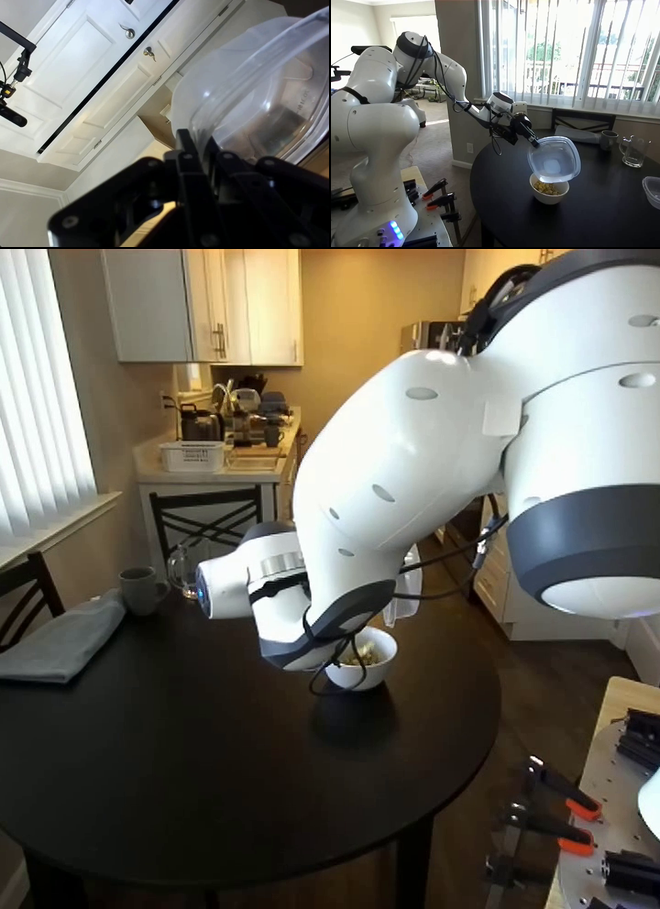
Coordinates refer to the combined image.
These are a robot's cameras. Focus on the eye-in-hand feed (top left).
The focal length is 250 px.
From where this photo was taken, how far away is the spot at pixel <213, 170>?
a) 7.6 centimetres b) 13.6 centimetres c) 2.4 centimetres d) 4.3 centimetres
b)
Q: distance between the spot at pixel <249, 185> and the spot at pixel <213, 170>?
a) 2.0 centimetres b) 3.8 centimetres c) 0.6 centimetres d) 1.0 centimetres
b)
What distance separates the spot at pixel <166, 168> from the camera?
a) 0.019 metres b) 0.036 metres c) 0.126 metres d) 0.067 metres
c)
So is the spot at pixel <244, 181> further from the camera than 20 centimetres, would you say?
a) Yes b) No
b)
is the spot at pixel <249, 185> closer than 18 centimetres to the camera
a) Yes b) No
a)
